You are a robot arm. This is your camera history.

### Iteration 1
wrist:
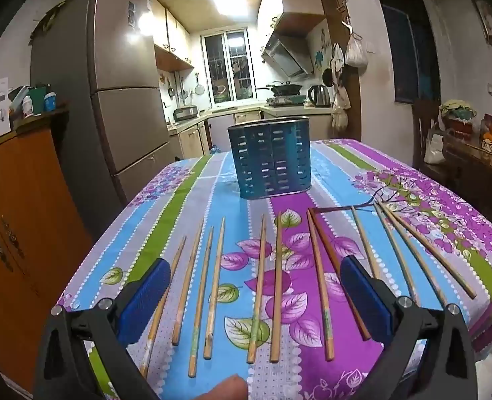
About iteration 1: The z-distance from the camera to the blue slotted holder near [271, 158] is 357 mm.
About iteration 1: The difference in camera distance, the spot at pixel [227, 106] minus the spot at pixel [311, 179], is 2760 mm.

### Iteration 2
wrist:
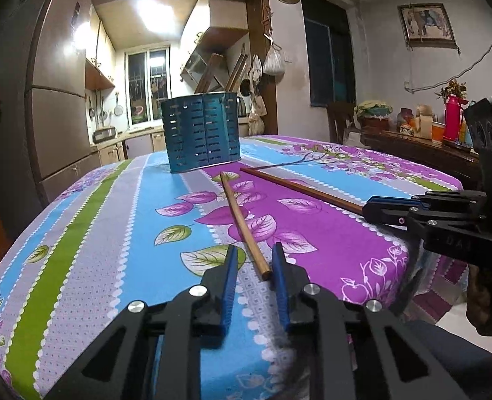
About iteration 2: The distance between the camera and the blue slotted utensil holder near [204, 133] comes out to 354 mm.
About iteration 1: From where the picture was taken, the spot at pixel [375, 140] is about 1282 mm away.
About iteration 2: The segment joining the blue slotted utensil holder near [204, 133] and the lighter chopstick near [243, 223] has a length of 247 mm.
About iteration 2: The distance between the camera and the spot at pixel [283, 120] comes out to 1489 mm.
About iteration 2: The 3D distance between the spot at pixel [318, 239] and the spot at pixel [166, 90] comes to 3673 mm.
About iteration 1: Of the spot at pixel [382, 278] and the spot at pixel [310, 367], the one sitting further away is the spot at pixel [382, 278].
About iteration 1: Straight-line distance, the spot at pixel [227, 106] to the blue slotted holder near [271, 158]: 3190 mm.
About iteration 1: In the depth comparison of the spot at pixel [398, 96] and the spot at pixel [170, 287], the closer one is the spot at pixel [170, 287].
